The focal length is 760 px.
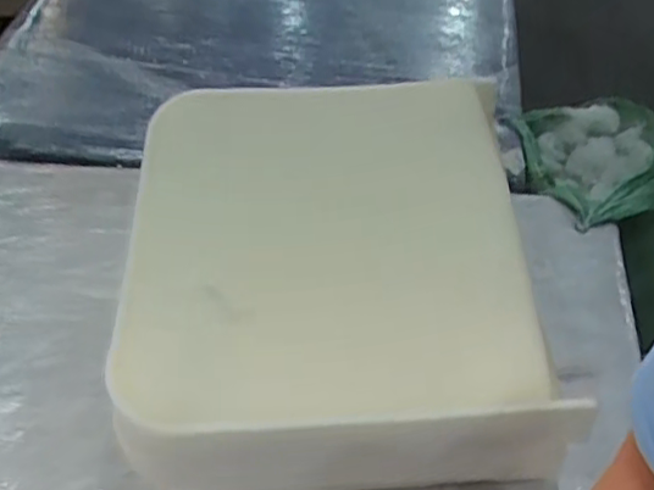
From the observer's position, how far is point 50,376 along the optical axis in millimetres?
883

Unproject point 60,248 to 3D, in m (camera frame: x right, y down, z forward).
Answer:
(-0.353, 0.004, 1.019)

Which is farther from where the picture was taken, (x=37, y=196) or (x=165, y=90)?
(x=165, y=90)

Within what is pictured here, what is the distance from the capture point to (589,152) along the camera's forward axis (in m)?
1.11

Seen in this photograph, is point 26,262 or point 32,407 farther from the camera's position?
point 26,262

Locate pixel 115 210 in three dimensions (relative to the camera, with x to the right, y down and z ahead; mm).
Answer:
(-295, -49, 1071)

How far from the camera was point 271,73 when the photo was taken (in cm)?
127.3

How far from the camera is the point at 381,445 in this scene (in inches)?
26.49

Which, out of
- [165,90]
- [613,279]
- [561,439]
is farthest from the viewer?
[165,90]

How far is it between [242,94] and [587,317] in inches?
19.55

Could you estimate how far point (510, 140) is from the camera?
1.09m

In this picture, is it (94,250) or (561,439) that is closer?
(561,439)

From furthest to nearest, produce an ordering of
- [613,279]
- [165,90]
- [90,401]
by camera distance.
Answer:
1. [165,90]
2. [613,279]
3. [90,401]

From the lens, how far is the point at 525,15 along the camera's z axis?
1.22 meters

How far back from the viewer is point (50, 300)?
0.96 m

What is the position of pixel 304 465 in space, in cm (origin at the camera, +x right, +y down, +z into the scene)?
(-2.0, 20.1, 69.3)

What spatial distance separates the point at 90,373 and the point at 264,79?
0.60 metres

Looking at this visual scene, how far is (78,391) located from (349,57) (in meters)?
0.69

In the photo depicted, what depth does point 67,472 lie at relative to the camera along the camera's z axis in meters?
0.80

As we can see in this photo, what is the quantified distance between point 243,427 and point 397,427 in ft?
0.43

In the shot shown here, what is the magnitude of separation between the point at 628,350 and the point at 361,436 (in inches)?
16.40

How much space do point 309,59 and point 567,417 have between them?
788 mm

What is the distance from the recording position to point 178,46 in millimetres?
1318
